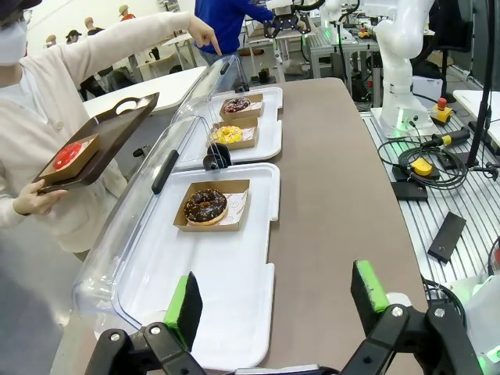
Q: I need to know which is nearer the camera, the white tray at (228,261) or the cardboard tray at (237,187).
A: The white tray.
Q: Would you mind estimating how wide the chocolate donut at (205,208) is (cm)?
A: 9.0 centimetres.
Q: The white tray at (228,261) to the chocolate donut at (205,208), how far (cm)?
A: 12.6 centimetres.
